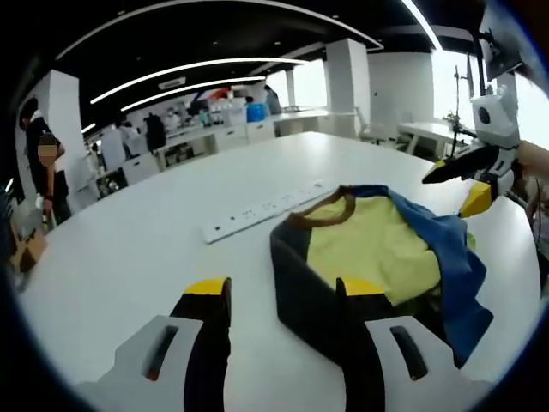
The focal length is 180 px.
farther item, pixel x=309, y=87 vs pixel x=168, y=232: pixel x=309, y=87
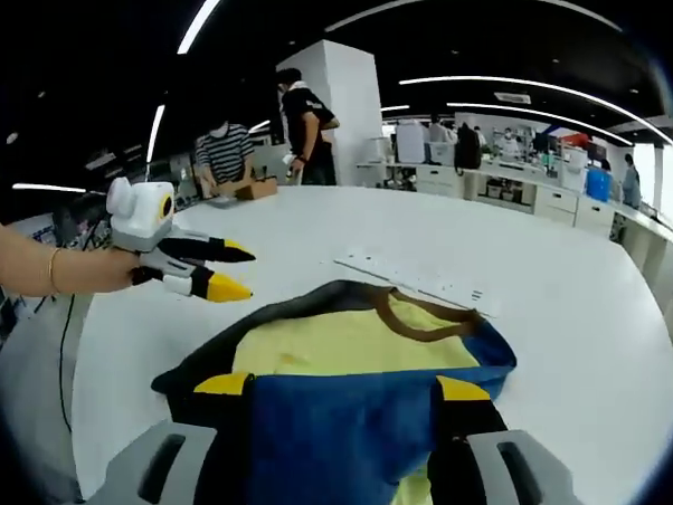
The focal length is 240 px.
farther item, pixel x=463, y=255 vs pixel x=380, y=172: pixel x=380, y=172
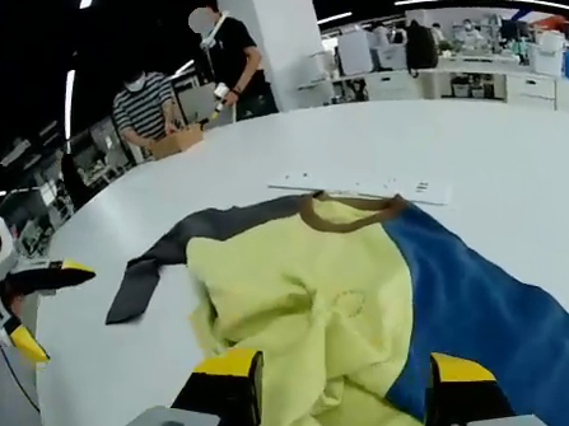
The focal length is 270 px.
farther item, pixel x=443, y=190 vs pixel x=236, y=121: pixel x=236, y=121
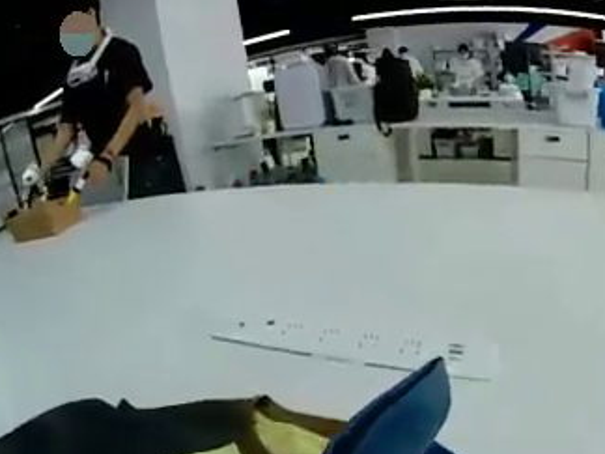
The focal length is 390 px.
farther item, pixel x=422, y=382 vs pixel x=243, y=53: pixel x=243, y=53
